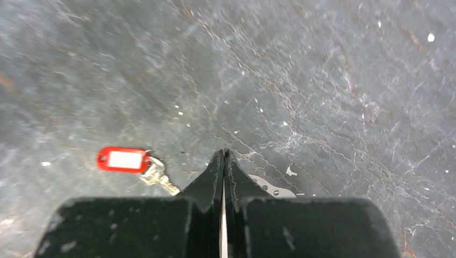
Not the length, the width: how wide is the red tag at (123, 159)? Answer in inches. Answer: 0.9 in
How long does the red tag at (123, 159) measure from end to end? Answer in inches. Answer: 2.0 in
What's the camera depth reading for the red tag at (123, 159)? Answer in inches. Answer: 8.3 in
